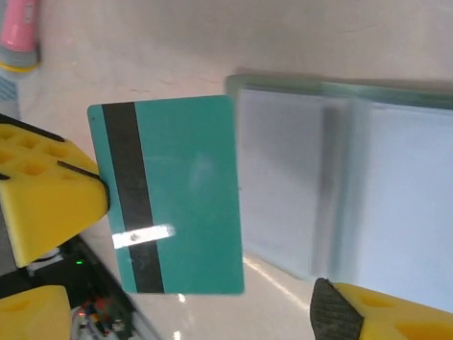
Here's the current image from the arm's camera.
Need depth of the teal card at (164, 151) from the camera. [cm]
14.0 centimeters
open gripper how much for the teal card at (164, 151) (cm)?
5.0 centimeters
